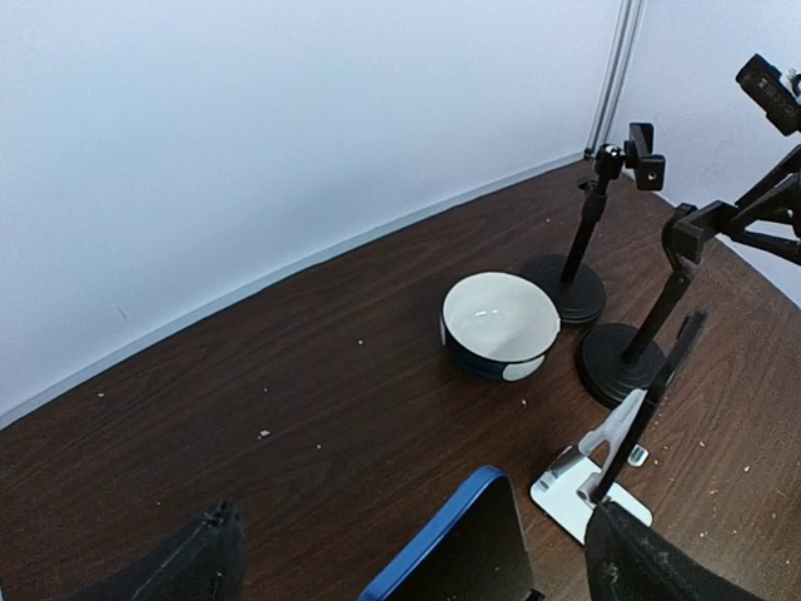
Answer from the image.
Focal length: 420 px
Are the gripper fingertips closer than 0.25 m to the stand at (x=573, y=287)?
no
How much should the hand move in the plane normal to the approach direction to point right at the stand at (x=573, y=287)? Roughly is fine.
right: 0.19 m, down: 0.08 m
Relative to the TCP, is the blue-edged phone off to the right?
yes
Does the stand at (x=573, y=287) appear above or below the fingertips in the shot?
above
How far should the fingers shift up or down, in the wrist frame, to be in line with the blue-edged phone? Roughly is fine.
down: 0.04 m
